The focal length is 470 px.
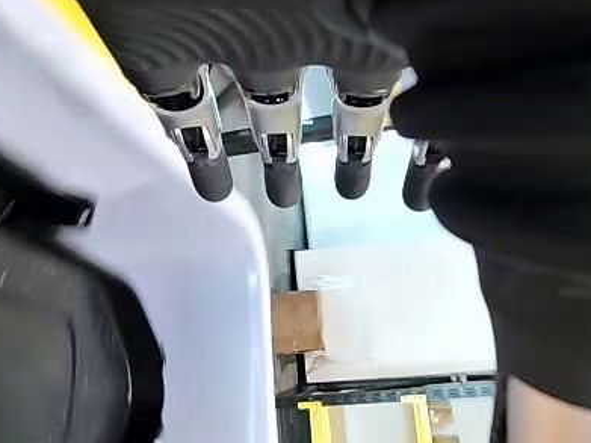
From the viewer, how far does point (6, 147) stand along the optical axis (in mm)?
207

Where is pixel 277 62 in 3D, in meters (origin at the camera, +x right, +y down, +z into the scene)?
(-0.003, -0.028, 0.091)

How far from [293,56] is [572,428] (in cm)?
7.3

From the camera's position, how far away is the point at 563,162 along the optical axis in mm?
54

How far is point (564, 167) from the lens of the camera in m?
0.054

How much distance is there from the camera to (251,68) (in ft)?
0.309

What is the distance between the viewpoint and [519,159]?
0.058 metres

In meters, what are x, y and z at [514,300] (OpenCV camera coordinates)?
(0.030, 0.011, 0.063)

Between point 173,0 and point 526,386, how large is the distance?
7.7 cm

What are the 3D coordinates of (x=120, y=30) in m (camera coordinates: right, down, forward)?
(-0.029, -0.031, 0.086)

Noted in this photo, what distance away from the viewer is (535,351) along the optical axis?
2.47 inches

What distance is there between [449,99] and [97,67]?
15.4cm

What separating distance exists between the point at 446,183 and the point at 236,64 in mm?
46

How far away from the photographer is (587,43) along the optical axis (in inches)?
1.93

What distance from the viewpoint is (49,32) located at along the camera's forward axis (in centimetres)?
16.0

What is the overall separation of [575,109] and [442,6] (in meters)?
0.018

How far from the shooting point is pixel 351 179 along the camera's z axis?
0.188 m

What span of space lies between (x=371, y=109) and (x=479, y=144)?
9.6 cm
